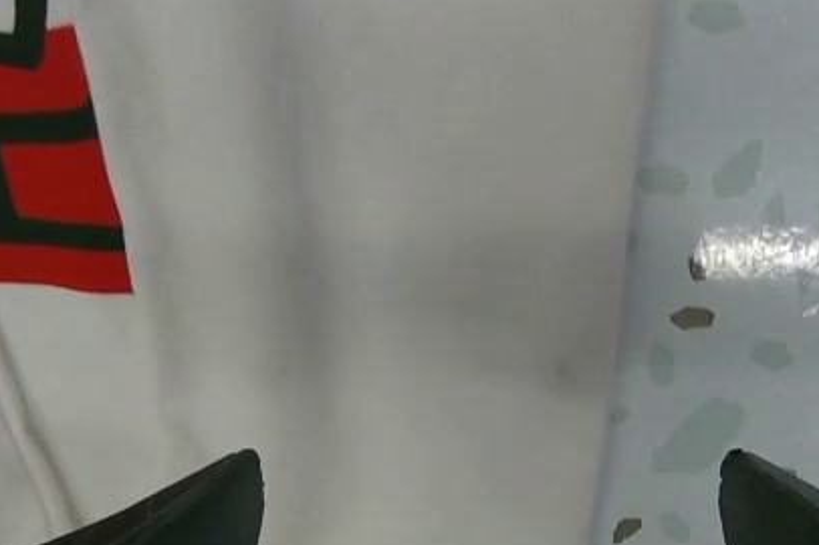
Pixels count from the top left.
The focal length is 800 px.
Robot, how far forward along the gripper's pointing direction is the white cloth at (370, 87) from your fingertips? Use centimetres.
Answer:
8.0 cm
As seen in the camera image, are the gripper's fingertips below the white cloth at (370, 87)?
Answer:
yes
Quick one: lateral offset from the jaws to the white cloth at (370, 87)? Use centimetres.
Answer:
2.7 cm to the left
